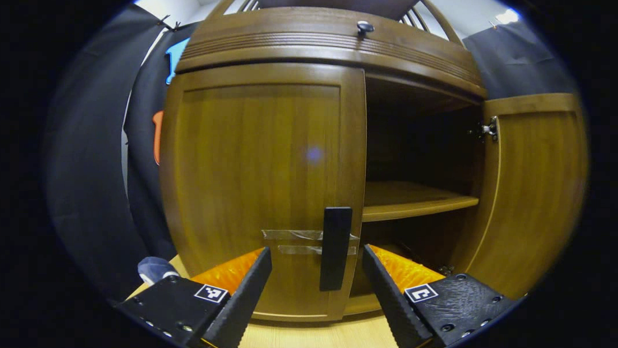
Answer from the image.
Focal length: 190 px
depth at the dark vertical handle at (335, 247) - 206 millimetres.
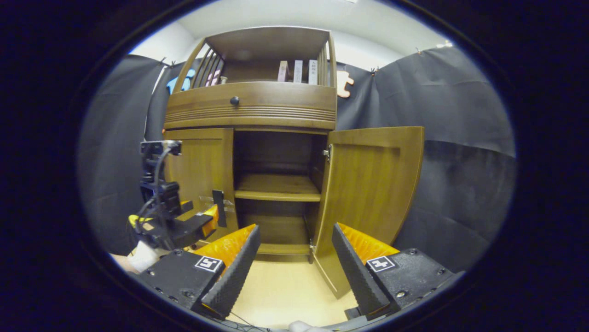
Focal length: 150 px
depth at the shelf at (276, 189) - 526 millimetres.
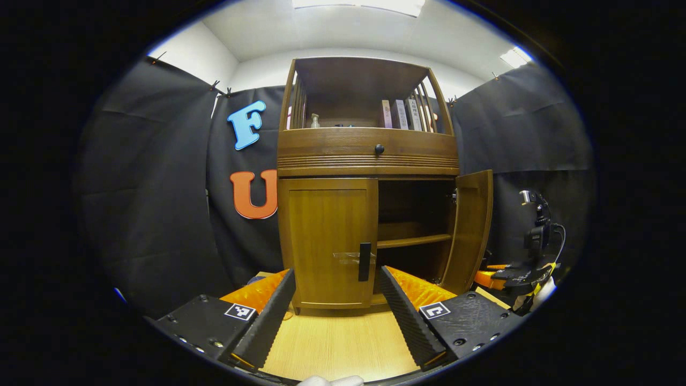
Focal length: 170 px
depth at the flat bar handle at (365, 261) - 452 millimetres.
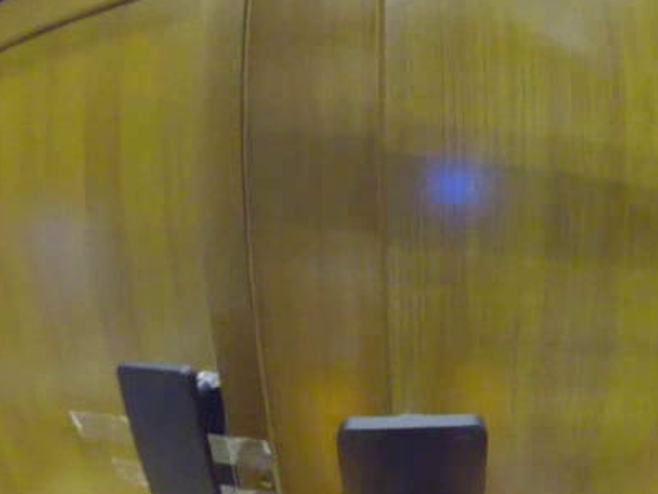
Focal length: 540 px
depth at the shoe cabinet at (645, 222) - 88 millimetres.
